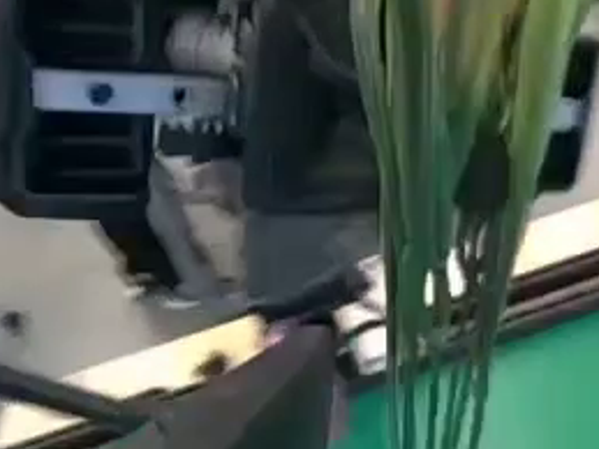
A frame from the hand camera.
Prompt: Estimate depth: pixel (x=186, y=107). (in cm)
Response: 21

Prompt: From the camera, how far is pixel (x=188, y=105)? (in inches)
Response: 8

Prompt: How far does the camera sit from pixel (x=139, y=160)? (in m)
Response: 0.21

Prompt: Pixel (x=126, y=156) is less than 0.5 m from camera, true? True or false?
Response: True.

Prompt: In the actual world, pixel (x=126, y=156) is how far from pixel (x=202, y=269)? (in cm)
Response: 193

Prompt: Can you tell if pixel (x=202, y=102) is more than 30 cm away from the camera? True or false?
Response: False.

